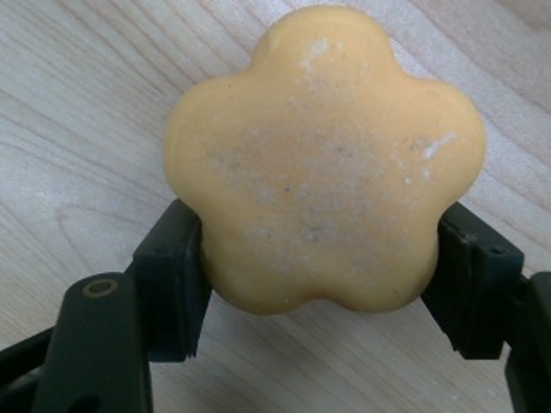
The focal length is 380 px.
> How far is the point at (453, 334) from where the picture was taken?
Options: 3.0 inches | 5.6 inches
3.0 inches
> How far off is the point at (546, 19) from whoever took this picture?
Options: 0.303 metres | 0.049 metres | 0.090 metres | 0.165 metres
0.090 metres
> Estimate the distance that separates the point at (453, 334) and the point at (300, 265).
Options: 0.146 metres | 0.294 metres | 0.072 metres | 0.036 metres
0.036 metres
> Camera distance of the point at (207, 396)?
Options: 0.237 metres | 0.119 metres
0.119 metres
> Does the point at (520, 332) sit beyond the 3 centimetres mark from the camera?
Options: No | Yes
Yes
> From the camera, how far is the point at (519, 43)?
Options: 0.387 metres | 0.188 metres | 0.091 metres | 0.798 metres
0.091 metres
